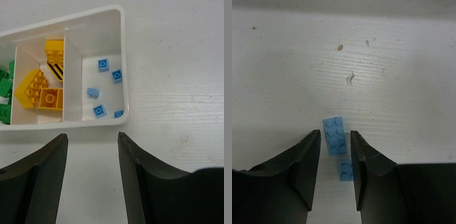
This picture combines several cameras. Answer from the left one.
Tool tip moves 70 mm along its heading. Still short of the white tray @ (123, 56) afterwards?
Answer:
Yes.
what's the side-to-side gap from the fingers to the white tray @ (123, 56)
Roughly is fine.
Answer:
Right: 33 mm.
